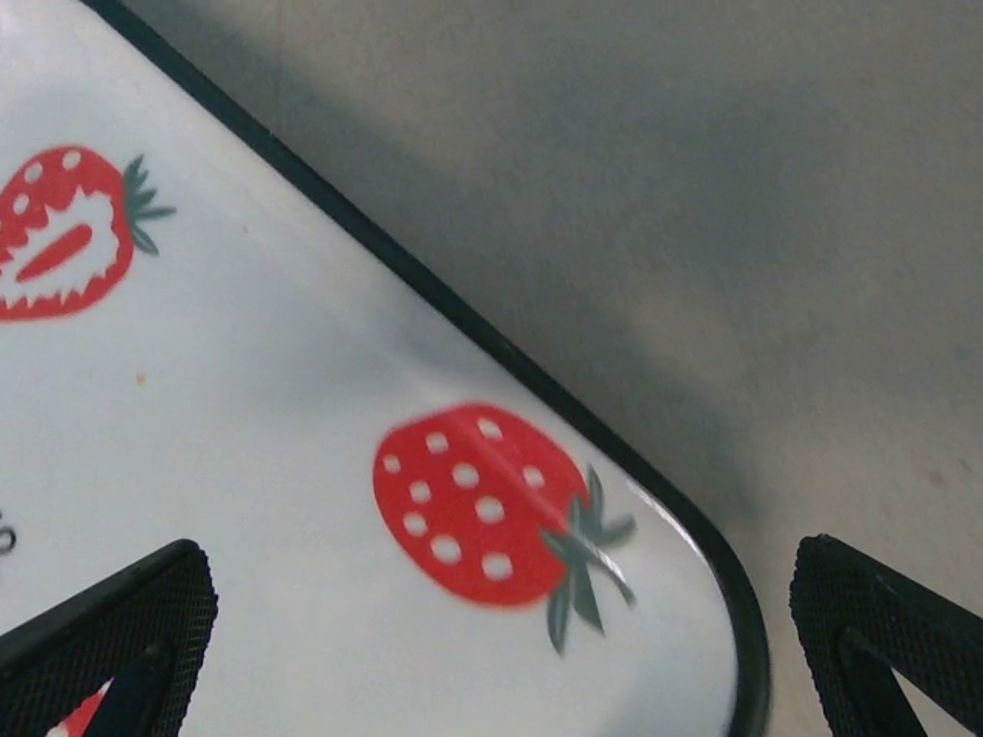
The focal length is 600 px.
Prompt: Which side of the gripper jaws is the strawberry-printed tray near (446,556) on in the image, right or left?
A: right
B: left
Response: B

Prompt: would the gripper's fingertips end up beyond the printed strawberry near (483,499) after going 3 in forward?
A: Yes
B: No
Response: A

